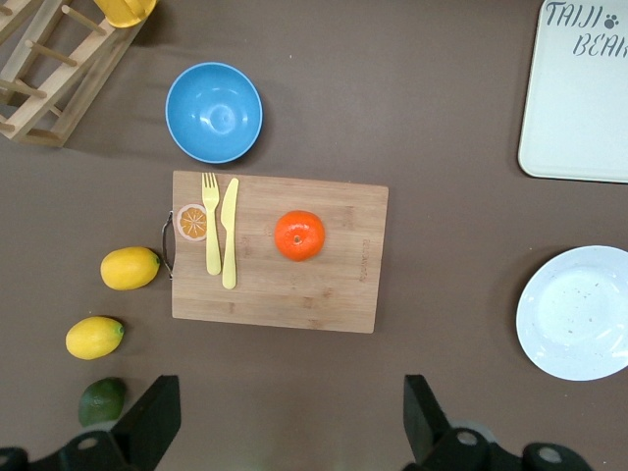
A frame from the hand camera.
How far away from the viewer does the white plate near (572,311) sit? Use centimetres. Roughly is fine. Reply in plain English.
The camera sees the white plate near (572,311) at a depth of 62 centimetres.
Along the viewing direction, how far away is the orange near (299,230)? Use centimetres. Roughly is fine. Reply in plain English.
The camera sees the orange near (299,230) at a depth of 54 centimetres.
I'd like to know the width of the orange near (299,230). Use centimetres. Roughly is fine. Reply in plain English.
The estimated width of the orange near (299,230) is 7 centimetres.
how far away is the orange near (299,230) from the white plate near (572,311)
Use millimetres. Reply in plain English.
The distance of the white plate near (572,311) from the orange near (299,230) is about 468 millimetres.
